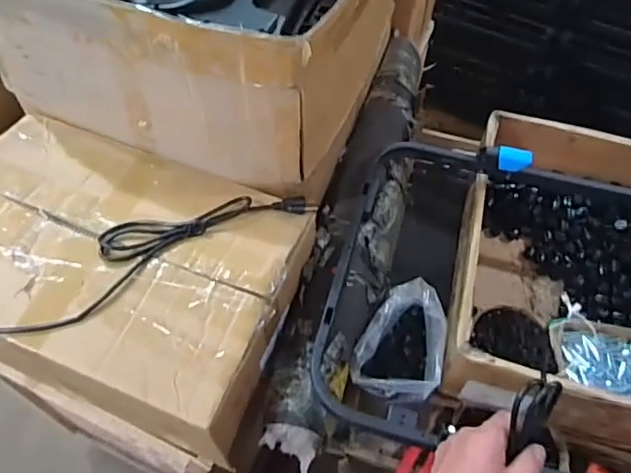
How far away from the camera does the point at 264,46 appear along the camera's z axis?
0.642 m

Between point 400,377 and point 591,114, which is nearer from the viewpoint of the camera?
point 400,377

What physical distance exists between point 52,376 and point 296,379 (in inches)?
17.37

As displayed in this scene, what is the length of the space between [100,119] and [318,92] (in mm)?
389

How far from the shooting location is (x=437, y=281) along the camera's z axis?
113.4 centimetres

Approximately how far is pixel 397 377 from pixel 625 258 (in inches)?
19.86

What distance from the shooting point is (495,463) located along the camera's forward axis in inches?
23.05

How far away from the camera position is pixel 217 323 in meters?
0.732

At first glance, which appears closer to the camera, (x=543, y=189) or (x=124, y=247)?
(x=124, y=247)

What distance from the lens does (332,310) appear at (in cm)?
79.0

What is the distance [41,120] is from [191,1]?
0.386 metres

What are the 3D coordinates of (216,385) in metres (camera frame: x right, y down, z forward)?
(-0.122, 0.180, 0.696)

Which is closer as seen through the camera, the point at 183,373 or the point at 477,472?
the point at 477,472

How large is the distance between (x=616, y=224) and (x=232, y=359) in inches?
31.44

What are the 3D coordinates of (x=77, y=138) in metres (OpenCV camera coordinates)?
(-0.400, -0.168, 0.912)

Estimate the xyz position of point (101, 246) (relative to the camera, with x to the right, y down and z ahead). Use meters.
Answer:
(-0.305, 0.011, 0.788)

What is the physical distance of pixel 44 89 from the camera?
876 mm

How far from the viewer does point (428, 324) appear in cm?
87.3

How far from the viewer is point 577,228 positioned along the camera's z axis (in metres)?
1.056

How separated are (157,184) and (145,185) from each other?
1.8 centimetres

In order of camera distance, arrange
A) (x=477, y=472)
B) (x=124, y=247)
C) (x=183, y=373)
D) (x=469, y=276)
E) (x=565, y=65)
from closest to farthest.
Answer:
1. (x=477, y=472)
2. (x=183, y=373)
3. (x=124, y=247)
4. (x=469, y=276)
5. (x=565, y=65)

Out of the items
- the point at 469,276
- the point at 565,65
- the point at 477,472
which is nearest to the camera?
the point at 477,472

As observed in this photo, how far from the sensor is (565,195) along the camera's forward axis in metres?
1.082
